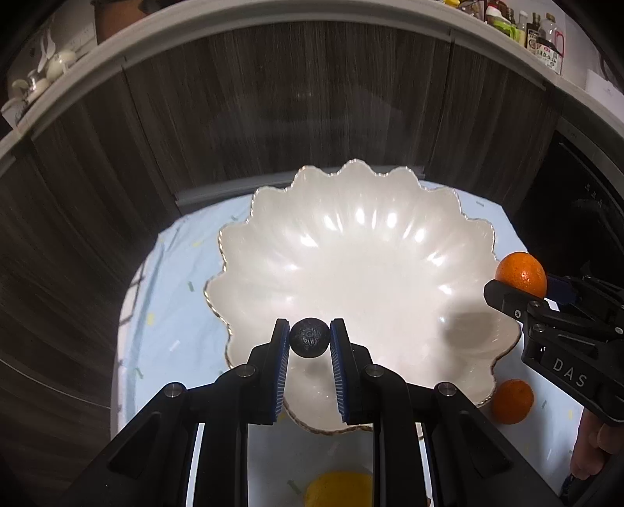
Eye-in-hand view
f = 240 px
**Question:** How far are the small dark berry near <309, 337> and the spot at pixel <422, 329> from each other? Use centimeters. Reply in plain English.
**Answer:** Taking depth into account, the small dark berry near <309, 337> and the spot at pixel <422, 329> are 15.0 cm apart.

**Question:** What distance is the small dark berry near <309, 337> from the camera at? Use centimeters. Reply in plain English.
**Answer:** The small dark berry near <309, 337> appears at a camera distance of 11.5 cm.

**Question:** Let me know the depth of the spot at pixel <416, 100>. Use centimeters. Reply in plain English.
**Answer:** The z-distance from the camera to the spot at pixel <416, 100> is 34.8 cm.

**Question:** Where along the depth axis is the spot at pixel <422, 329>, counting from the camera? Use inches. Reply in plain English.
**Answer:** The spot at pixel <422, 329> appears at a camera distance of 8.3 in.

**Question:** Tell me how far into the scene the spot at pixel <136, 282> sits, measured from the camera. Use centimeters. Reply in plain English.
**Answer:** The distance from the camera to the spot at pixel <136, 282> is 26.4 cm.

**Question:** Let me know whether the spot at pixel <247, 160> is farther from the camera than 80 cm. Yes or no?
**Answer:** no

